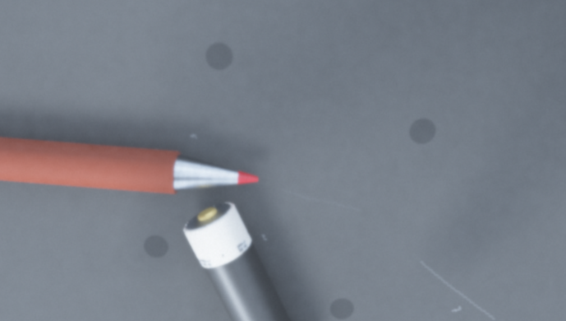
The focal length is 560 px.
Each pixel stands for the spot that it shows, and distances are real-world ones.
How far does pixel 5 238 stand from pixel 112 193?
34 mm

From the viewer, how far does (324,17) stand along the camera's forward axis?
13.6 cm

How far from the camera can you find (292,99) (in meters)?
0.141

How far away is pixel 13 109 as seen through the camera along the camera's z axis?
0.142 m

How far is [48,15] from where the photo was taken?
13.5 cm

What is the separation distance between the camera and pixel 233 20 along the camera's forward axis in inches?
5.35

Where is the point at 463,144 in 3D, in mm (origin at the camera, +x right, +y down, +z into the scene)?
(47, -4, 145)

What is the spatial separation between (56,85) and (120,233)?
43 mm

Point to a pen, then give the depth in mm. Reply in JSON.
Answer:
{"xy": [72, 164], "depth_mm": 135}

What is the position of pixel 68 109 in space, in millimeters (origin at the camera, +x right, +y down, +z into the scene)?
(-55, -13, 142)

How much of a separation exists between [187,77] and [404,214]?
68 mm

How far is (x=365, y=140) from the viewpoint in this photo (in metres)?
0.145

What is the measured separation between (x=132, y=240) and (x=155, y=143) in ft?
0.095

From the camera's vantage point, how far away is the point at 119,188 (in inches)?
5.46

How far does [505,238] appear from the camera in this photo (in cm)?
15.2
